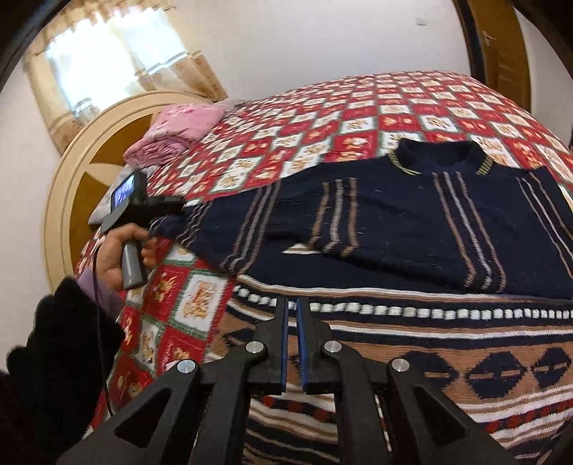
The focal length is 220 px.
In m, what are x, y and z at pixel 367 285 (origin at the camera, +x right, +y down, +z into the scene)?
(0.069, 0.034, 0.183)

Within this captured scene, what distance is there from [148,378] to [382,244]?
333 mm

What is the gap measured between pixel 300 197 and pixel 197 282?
0.184m

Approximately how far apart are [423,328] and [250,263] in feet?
0.618

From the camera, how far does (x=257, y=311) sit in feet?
0.689

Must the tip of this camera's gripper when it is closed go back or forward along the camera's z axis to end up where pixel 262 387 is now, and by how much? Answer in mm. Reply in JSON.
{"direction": "back", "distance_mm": 65}

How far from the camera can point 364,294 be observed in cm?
17.9

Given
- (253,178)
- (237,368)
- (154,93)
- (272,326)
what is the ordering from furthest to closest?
(154,93)
(253,178)
(272,326)
(237,368)

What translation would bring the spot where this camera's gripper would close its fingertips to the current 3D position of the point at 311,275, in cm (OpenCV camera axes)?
(2.1, -0.8, 8.2)

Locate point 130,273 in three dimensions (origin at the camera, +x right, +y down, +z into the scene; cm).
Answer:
(-19.6, 3.4, 22.0)

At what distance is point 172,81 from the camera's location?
1.165 metres

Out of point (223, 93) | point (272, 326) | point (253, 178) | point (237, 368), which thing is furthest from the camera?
point (223, 93)

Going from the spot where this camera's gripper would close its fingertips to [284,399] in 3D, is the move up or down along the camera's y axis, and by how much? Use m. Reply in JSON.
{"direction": "down", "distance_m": 0.092}

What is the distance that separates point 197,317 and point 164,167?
3.080ft

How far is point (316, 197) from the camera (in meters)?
0.275

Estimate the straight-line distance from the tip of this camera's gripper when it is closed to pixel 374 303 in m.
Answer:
0.083

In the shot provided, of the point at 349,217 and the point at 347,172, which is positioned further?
the point at 347,172

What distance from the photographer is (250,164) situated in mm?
488

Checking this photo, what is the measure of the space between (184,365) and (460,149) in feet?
1.212

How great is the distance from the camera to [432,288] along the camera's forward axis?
156 mm

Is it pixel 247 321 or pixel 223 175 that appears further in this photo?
pixel 223 175

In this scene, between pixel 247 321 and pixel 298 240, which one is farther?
pixel 298 240

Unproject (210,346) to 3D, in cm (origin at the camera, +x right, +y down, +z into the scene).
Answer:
(-8.8, 11.2, 21.7)

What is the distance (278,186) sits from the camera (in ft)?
1.136

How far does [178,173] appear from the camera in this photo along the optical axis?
70.9cm

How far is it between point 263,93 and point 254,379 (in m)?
2.202

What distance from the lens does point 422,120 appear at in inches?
13.97
